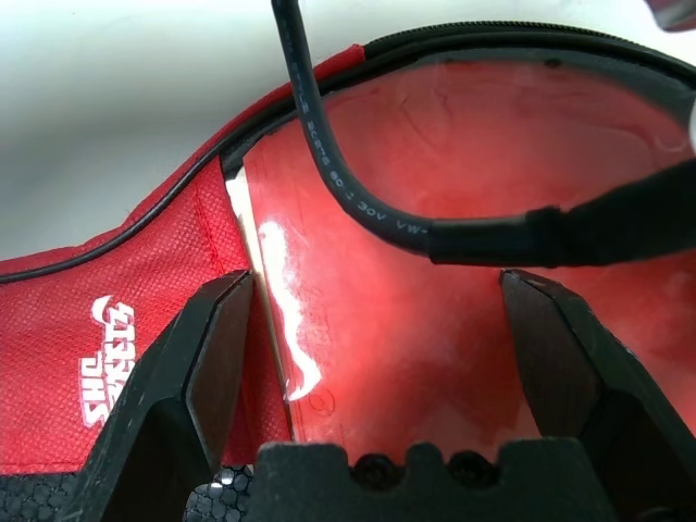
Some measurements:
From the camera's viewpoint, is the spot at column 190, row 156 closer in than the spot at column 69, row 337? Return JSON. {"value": false}
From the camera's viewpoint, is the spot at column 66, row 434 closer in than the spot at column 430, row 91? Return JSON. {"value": true}
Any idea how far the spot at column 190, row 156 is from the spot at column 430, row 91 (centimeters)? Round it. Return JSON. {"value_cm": 8}
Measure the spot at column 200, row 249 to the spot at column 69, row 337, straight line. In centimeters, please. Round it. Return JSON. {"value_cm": 4}
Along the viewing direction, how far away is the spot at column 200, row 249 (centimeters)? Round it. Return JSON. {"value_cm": 12}
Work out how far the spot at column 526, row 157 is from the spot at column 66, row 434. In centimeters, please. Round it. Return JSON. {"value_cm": 15}
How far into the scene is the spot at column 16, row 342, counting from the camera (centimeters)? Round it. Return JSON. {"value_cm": 11}
